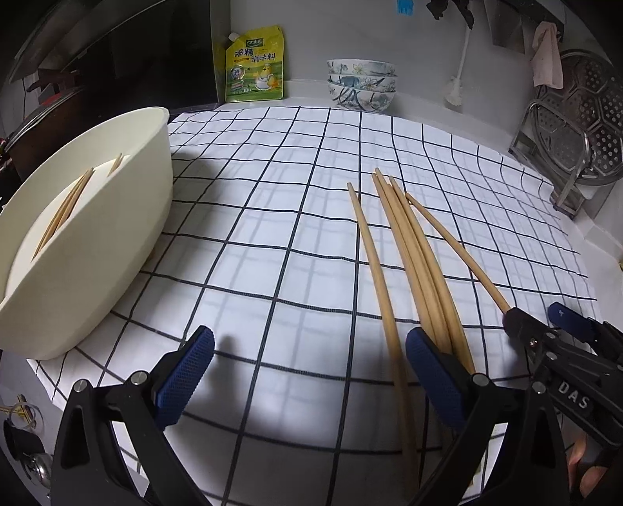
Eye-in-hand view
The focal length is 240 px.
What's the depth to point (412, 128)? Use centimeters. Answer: It's about 30 centimeters away.
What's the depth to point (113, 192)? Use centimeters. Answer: It's about 9 centimeters away.
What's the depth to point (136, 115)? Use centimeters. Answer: It's about 19 centimeters away.
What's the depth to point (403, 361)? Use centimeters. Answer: It's about 12 centimeters away.
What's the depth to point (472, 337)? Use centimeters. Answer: It's about 12 centimeters away.
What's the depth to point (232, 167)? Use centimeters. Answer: It's about 23 centimeters away.
